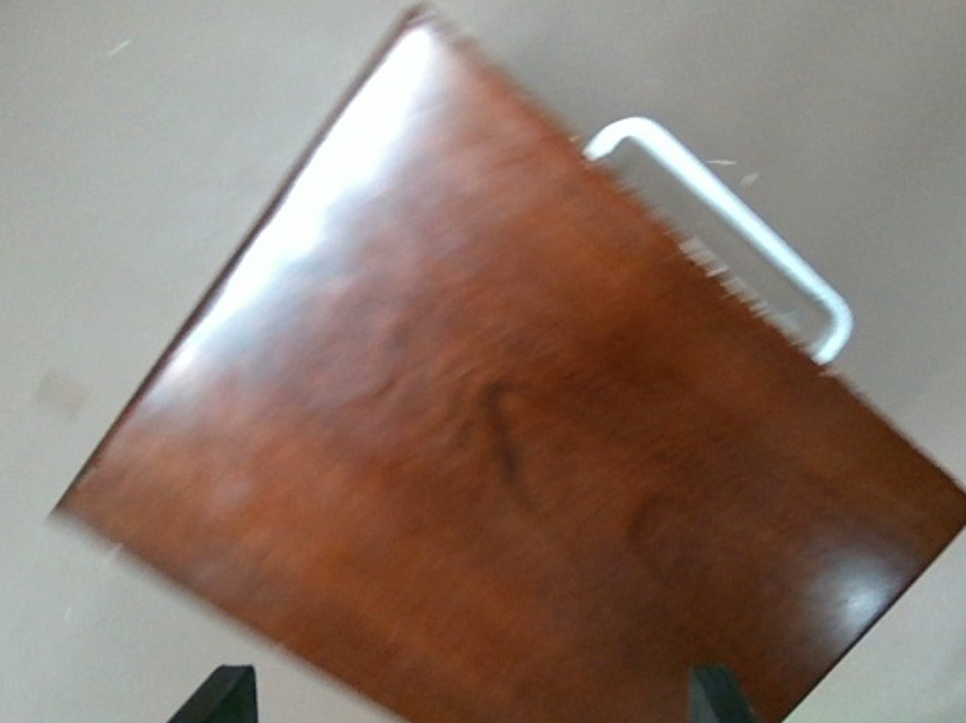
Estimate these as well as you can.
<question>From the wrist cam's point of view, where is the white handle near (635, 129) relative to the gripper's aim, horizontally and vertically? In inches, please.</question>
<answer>2.5 inches to the right and 7.0 inches up</answer>
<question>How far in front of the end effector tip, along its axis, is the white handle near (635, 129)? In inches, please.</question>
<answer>7.9 inches</answer>
